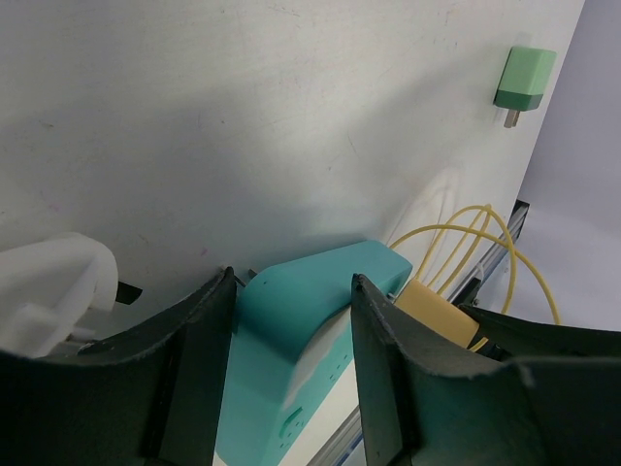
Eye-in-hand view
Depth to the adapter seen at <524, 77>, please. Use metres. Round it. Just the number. 0.29
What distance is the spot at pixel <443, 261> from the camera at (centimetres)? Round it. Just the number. 40
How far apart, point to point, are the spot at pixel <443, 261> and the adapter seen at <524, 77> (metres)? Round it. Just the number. 0.19
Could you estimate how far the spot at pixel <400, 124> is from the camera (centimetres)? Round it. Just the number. 21
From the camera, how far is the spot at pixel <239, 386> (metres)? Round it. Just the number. 0.15
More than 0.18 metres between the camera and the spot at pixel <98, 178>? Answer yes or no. No.
